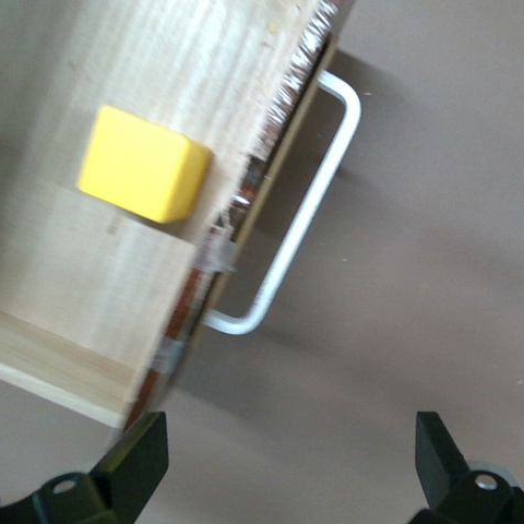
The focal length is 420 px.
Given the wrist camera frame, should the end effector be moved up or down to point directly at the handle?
Go up.
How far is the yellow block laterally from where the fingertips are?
8.6 centimetres to the left, roughly.
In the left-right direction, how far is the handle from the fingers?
For the handle: 1.7 centimetres to the right.
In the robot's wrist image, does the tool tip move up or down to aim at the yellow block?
Move up in the image.
